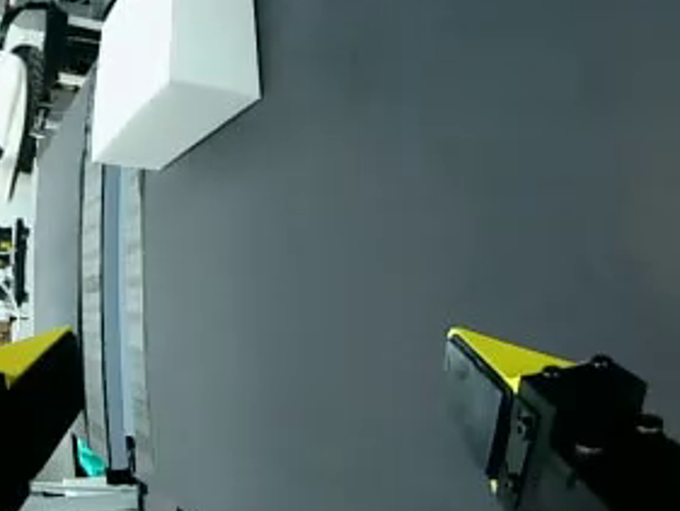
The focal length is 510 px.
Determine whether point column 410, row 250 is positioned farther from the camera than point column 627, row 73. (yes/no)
Yes.
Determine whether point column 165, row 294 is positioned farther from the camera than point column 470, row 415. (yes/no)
Yes.
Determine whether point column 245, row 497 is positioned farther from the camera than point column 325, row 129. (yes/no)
Yes.
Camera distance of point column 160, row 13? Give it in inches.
24.0 inches.
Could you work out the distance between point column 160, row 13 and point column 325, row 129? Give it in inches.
11.7 inches.
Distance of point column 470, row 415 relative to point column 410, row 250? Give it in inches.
15.0 inches.
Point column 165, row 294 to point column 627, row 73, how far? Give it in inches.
32.8 inches.
